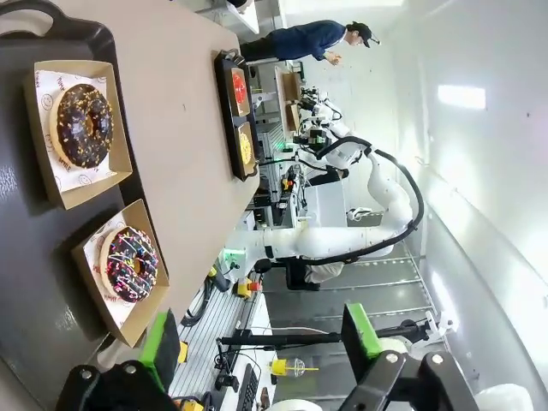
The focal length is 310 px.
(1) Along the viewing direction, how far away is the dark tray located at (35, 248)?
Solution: 23.9 cm
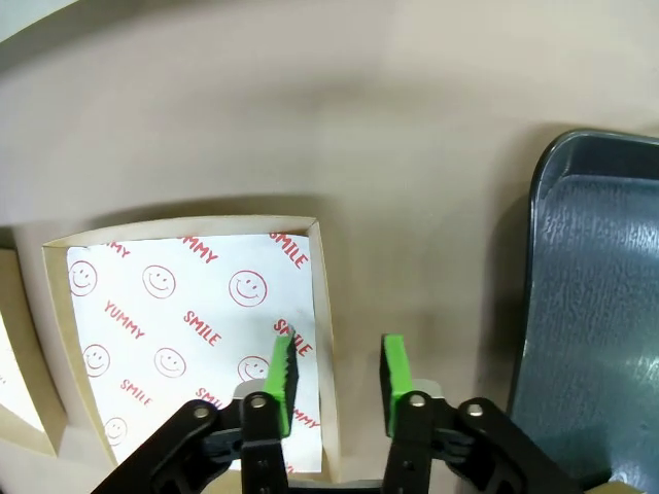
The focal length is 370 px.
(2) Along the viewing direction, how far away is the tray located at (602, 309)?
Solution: 16.0 cm
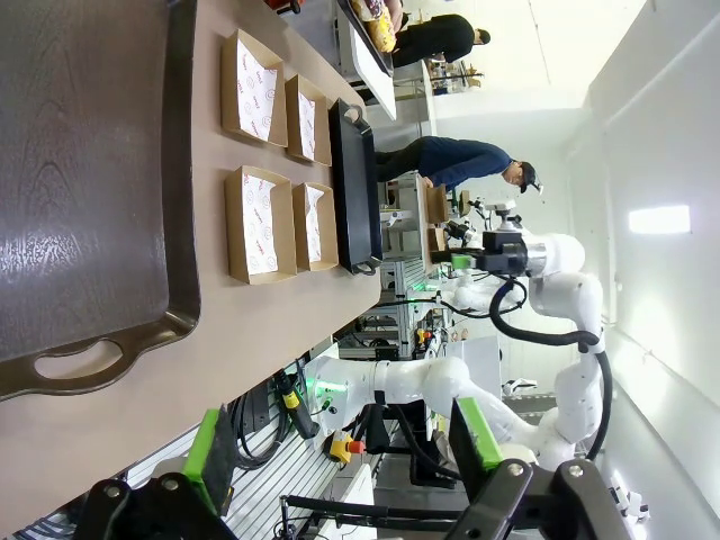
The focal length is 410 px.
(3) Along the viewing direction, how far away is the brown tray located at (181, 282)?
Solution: 37.7 cm
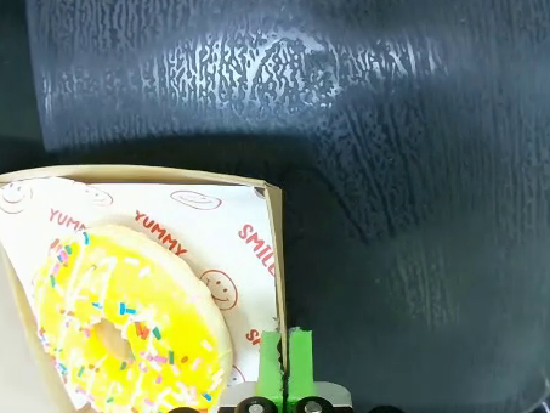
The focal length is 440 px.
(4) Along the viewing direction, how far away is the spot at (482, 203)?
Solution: 15.8 cm
